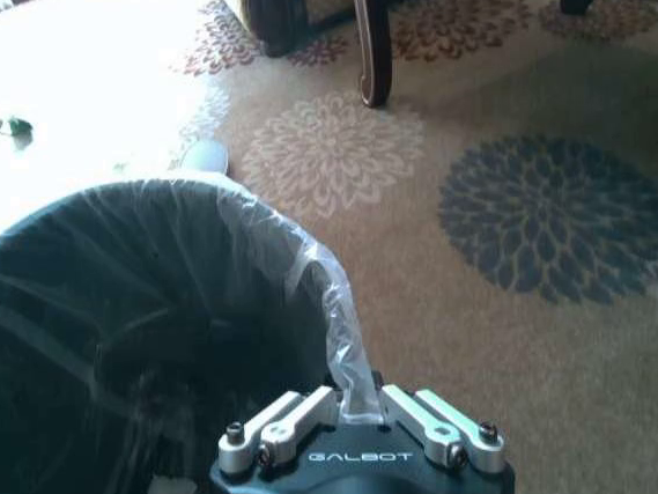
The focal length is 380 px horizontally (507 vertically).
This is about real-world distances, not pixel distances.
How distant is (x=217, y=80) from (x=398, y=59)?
59.7 cm

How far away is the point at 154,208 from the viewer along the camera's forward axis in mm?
218

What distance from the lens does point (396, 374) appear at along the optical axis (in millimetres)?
505

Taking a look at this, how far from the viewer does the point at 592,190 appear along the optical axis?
0.65 m

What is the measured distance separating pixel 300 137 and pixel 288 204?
214 mm

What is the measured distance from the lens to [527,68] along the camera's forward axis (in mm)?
949

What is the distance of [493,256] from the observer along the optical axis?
598mm

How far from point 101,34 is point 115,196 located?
2.15 meters

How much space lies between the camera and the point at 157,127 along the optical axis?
1134 mm

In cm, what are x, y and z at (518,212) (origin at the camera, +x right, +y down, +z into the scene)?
(32.6, -4.5, 64.7)

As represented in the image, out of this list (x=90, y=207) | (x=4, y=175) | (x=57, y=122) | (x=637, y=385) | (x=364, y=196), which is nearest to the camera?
(x=90, y=207)

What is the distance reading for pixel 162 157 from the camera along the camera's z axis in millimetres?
1015

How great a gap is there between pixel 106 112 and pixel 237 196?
51.92 inches

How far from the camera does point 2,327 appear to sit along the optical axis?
198 millimetres

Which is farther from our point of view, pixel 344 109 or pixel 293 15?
pixel 293 15

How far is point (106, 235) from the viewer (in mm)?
217

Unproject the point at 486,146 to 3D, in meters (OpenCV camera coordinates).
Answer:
(0.324, -0.155, 0.779)

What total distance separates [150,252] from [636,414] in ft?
1.68

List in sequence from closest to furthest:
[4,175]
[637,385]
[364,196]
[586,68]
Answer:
[637,385], [364,196], [586,68], [4,175]

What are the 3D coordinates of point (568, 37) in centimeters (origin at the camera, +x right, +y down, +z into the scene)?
(64.2, -42.1, 101.5)

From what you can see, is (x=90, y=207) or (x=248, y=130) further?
(x=248, y=130)

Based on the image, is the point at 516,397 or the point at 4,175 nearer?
the point at 516,397

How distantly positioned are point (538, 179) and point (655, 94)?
346 millimetres
